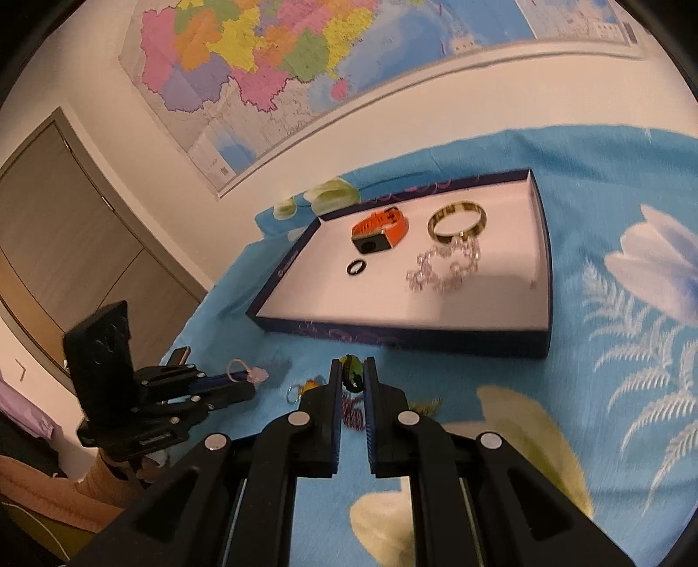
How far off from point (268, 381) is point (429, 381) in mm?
161

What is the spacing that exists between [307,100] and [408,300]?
0.352 m

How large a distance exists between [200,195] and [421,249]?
29.53 inches

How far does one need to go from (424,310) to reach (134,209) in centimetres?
146.6

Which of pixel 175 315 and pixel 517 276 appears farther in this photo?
pixel 175 315

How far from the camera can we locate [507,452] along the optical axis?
0.186 feet

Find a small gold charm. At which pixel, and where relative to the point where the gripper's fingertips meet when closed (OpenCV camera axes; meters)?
[430,406], offset (0.048, 0.027, 0.021)

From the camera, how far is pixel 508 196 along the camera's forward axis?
22.5 cm

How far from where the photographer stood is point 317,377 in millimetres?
218

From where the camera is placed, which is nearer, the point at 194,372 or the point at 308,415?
the point at 308,415

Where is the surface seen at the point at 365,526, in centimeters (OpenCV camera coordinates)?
(0.9, 13.1, 11.5)

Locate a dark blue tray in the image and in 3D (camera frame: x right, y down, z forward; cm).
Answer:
(393, 338), at (2.9, 2.5, 18.1)

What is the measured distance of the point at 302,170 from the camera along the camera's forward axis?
45.9cm

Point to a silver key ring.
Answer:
[295, 393]

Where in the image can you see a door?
[66,218]

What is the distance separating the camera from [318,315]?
10.73 inches

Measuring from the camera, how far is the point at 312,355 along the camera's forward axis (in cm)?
24.0

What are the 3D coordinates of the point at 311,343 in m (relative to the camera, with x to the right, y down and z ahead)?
(-0.037, 0.039, 0.251)

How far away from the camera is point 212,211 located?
73.7 cm

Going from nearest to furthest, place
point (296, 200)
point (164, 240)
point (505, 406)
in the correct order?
point (505, 406), point (296, 200), point (164, 240)

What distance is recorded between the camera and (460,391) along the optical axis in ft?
0.478
